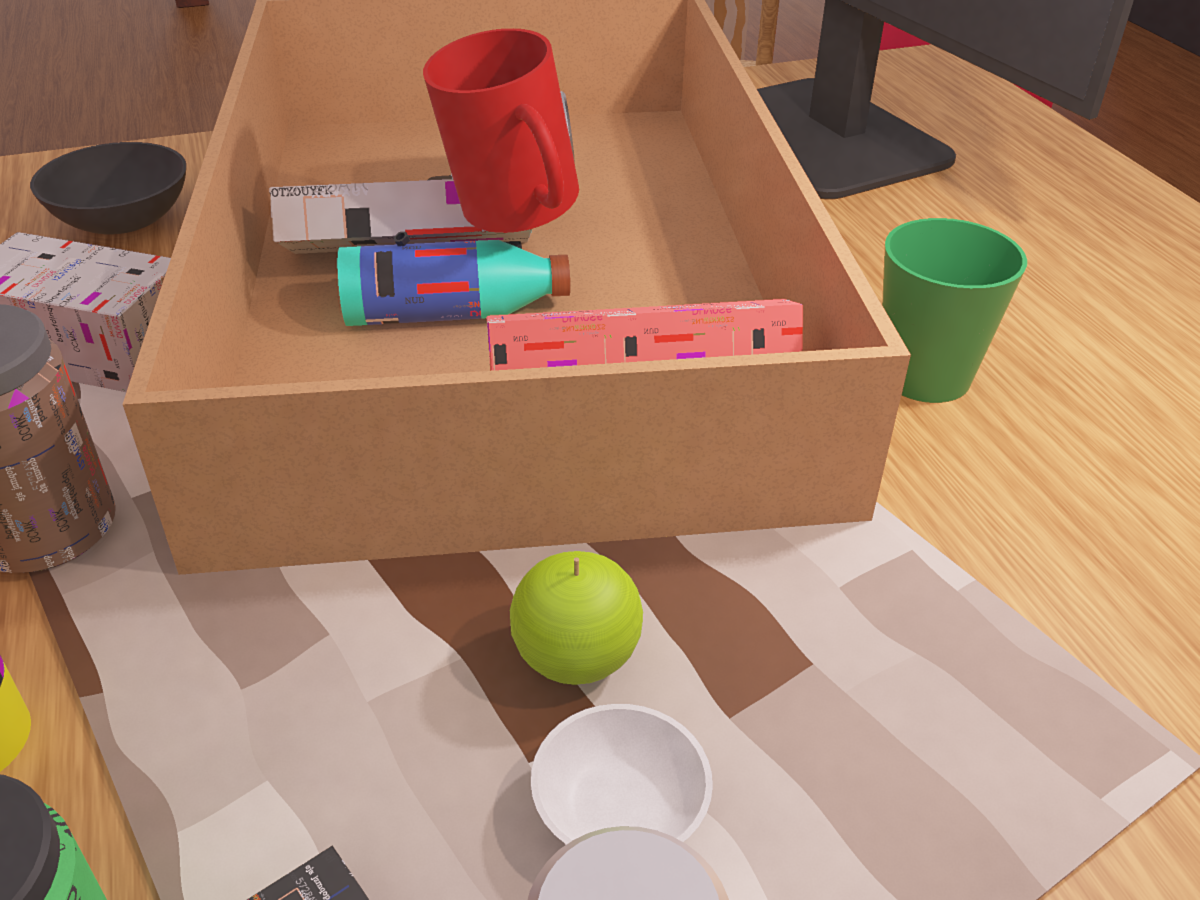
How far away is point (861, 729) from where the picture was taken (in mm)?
550

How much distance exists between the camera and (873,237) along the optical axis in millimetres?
932

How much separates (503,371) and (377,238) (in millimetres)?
295

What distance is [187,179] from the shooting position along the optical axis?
997 mm

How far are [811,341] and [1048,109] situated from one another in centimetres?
58.8

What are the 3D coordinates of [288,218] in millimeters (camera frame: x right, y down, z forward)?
(-223, -165, 799)

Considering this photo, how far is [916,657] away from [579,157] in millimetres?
610

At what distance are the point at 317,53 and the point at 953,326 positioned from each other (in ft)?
2.132

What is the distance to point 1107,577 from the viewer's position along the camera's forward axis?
0.636 meters

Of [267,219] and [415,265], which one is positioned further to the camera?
[267,219]

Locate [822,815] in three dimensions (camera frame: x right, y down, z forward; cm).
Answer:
(10.2, 16.8, 51.4)

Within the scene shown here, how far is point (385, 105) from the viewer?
1071 mm

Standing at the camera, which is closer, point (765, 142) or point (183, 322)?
point (183, 322)

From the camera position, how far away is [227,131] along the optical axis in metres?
0.792

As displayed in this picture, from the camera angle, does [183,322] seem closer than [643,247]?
Yes

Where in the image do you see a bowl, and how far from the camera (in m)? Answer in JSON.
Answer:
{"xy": [621, 774], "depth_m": 0.524}

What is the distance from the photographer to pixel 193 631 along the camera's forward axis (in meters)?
0.593

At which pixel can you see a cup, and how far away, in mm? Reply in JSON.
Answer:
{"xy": [946, 311], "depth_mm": 701}

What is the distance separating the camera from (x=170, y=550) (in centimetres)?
63.8
